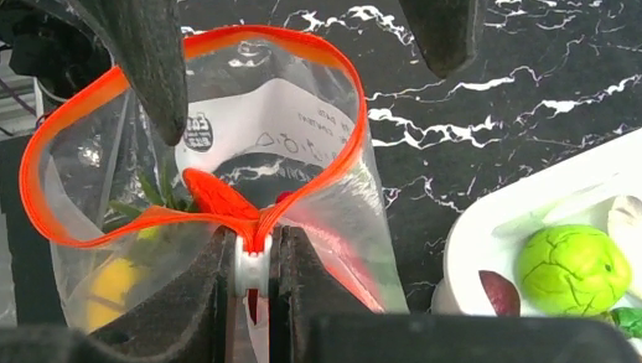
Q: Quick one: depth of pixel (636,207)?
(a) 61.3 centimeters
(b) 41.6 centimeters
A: b
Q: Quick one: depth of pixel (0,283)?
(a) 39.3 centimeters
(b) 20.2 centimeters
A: a
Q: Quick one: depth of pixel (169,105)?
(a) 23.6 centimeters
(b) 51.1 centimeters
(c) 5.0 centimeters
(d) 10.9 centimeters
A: d
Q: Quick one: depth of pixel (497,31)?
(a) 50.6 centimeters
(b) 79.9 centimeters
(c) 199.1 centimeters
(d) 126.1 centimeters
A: a
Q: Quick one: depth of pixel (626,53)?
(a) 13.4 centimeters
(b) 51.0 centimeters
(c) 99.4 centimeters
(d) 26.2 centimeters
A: b
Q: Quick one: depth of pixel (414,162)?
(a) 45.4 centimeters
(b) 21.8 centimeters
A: a
